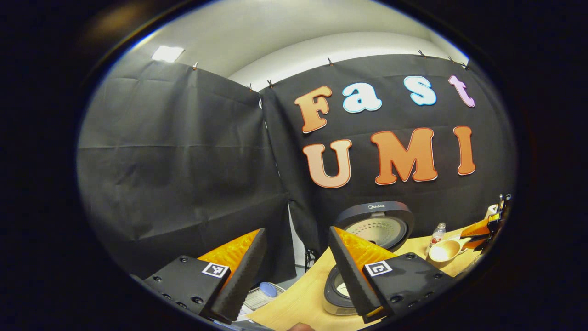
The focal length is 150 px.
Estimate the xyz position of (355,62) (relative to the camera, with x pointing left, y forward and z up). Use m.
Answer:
(-0.436, 0.707, 0.817)

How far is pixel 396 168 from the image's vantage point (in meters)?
0.648

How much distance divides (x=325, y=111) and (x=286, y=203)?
0.846 m

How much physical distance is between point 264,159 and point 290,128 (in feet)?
1.127

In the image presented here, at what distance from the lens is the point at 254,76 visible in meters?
1.302

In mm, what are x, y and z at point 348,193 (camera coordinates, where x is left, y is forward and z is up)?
(-344, 855, -196)

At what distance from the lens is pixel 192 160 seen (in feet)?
1.791

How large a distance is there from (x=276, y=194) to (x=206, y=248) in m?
0.684

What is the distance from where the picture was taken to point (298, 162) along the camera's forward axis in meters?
1.151

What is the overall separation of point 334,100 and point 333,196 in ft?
2.390

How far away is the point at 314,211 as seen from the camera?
112.3 centimetres

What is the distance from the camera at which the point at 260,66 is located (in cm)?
126.0

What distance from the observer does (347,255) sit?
87 millimetres

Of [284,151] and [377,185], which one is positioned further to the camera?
[284,151]

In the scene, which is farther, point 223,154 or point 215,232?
point 223,154

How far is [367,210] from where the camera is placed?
28.7 centimetres

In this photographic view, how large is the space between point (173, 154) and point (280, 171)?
82.0 centimetres

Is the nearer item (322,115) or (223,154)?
(223,154)

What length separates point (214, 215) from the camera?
0.570 metres

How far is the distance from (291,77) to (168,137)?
108.0cm

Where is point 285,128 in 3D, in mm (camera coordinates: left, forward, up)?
(60, 1168, 340)

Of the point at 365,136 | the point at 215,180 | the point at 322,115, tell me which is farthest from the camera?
the point at 322,115

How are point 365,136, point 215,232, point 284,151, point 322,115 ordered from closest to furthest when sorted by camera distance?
1. point 215,232
2. point 365,136
3. point 322,115
4. point 284,151
